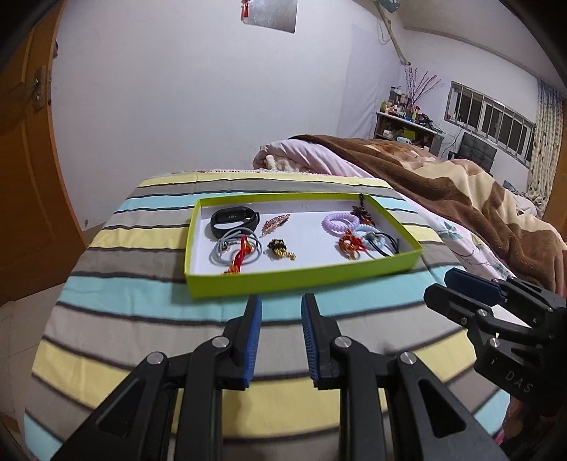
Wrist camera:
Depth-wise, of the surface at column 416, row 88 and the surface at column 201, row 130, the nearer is the surface at column 201, row 130.
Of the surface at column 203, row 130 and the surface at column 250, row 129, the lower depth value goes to the surface at column 203, row 130.
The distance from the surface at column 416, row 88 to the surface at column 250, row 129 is two hundred fifteen centimetres.
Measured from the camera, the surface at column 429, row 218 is forty-six centimetres away.
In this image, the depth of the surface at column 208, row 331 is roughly seventeen centimetres.
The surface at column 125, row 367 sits thirteen centimetres from the camera.
